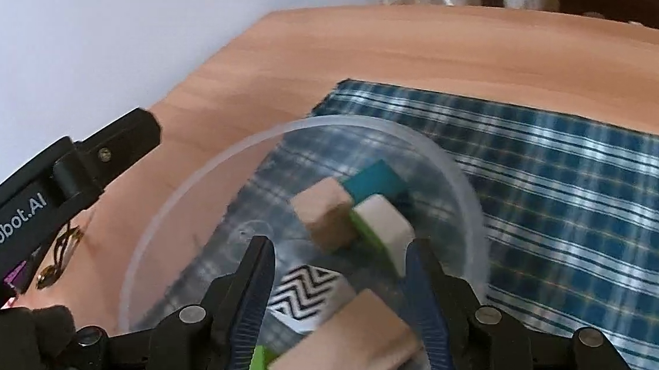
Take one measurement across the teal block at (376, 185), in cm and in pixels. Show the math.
Actual size ≈ 2.8 cm
Edges: (352, 200), (396, 174)
Size in the image = sqrt((396 - 352)^2 + (200 - 174)^2) = 51 px
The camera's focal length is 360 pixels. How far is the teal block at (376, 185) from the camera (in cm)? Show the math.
Depth = focal length * actual size / size in the image = 360 * 2.8 / 51 = 19.8 cm
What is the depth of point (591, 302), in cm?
13.0
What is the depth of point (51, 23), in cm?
38.1
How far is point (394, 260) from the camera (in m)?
0.165
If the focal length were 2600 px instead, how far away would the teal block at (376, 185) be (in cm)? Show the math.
Depth = focal length * actual size / size in the image = 2600 * 2.8 / 51 = 142.7 cm
